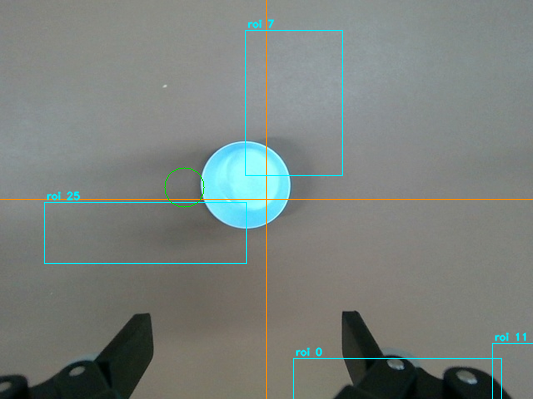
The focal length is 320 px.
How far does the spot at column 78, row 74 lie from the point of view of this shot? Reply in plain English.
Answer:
Estimated at 440 millimeters.
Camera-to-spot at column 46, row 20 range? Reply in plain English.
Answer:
The depth is 424 millimeters.
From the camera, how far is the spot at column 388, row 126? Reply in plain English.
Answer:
I'd estimate 458 millimeters.
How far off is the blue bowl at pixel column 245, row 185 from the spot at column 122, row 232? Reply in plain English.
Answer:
206 millimeters
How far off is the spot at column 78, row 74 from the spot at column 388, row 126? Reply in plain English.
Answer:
~438 millimeters
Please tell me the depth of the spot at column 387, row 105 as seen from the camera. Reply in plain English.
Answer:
The spot at column 387, row 105 sits about 451 millimeters away.
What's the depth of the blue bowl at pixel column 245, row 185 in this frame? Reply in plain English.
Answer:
Maybe 477 millimeters.
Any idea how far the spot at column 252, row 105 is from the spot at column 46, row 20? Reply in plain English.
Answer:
About 292 millimeters, straight-line.
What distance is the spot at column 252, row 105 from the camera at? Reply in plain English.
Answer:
About 451 millimeters from the camera.
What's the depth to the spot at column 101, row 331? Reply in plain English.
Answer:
Its depth is about 540 millimeters.
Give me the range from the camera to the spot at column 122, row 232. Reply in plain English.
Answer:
Its depth is about 498 millimeters.
